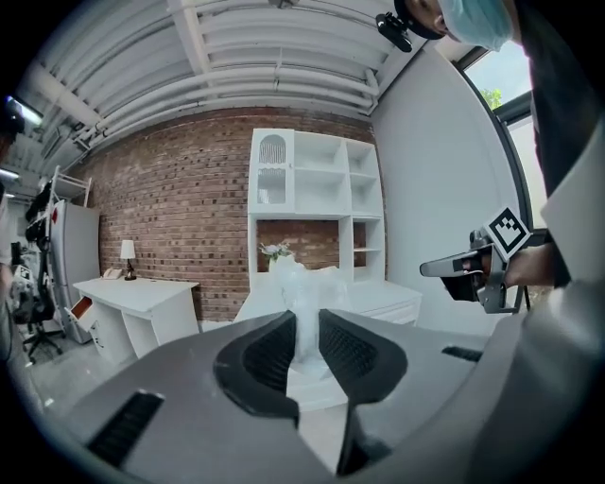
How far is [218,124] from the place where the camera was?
113.0 centimetres

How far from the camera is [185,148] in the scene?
1.066 m

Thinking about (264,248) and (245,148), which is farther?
(245,148)

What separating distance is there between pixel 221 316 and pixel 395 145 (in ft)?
7.947

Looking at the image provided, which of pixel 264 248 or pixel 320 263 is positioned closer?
pixel 264 248

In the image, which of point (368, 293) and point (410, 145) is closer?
point (368, 293)

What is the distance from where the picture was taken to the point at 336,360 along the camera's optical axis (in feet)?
0.253

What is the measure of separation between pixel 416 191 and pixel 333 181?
2.496ft

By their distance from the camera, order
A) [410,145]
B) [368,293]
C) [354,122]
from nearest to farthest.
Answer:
[368,293], [410,145], [354,122]

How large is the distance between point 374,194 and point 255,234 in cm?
105.1

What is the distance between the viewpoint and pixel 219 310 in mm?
1125

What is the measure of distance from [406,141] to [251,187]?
4.845 ft

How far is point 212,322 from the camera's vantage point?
1.103 m

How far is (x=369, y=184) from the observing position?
118.2 cm

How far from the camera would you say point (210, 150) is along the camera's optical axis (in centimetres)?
112.0

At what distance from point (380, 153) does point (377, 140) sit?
196mm

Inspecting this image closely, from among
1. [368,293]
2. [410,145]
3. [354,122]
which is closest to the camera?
[368,293]

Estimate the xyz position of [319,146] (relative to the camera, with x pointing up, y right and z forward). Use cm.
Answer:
(82.8, 13.5, 111.8)

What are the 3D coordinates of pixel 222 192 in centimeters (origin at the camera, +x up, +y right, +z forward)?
(43.0, -72.5, 114.7)

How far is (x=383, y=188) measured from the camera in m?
1.443

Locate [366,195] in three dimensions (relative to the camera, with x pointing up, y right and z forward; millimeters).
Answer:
(421, 583, 1237)

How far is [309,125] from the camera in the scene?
1.304 meters

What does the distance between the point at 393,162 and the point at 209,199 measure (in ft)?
6.095
